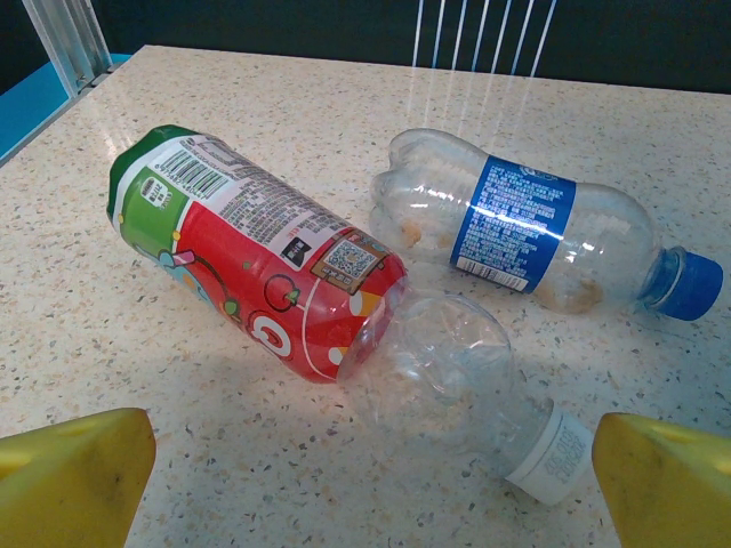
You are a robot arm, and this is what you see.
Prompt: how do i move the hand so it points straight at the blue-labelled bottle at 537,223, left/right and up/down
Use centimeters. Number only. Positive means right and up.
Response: (+7.0, +0.6)

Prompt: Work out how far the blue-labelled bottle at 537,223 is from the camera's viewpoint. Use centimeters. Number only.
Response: 19.0

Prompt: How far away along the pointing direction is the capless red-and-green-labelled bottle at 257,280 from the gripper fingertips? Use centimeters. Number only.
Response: 7.0

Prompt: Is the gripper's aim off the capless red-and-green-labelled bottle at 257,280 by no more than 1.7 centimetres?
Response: nope

